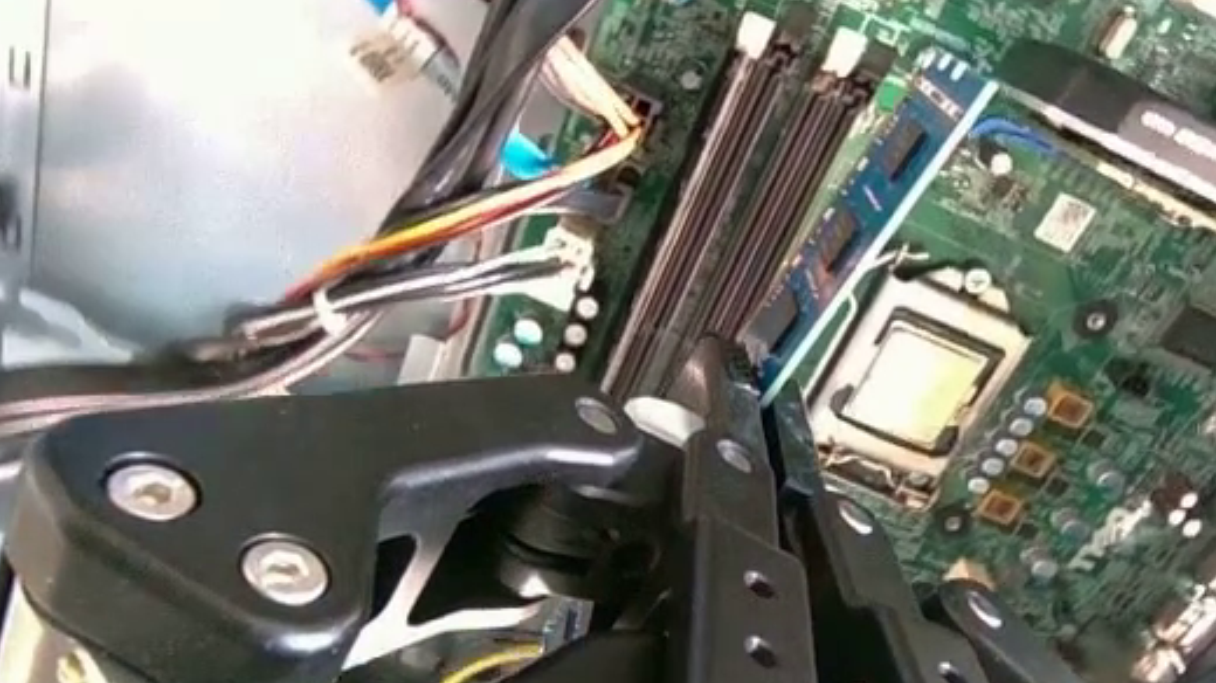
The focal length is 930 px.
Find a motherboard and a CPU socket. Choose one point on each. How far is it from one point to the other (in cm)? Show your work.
Motherboard: at (1039, 188), depth ≈ 24.2 cm
CPU socket: at (920, 363), depth ≈ 26.2 cm
Difference across the image ≈ 5.1 cm
Depth difference = 26.2 − 24.2 = 2.0 cm
Total distance = √(difference across the image² + depth difference²) = √(5.1² + 2.0²) = 5.5 cm
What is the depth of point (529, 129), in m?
0.247
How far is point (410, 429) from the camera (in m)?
0.098
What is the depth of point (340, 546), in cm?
7.9
